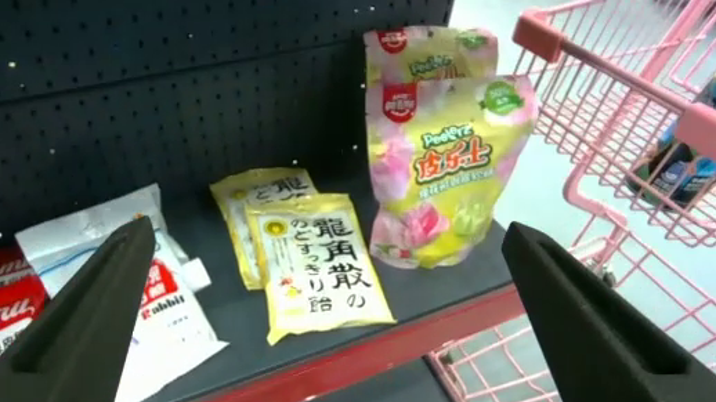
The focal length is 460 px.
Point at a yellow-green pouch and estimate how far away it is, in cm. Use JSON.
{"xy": [324, 296], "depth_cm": 46.9}
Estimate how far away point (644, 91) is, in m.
0.40
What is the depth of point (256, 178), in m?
0.60
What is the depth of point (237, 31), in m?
0.49
